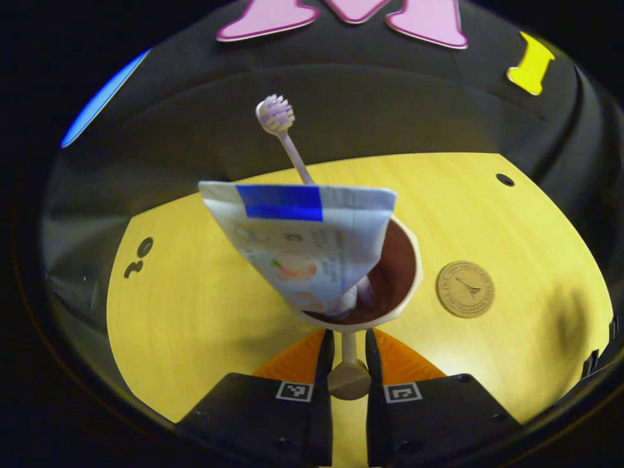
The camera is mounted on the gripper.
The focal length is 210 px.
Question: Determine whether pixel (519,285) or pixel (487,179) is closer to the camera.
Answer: pixel (519,285)

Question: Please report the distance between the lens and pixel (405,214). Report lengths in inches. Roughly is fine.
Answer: 12 inches

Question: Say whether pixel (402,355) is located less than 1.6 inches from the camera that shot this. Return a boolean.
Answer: false

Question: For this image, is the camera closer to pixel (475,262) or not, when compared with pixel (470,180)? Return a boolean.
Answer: true

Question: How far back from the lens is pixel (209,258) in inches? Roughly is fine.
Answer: 12 inches

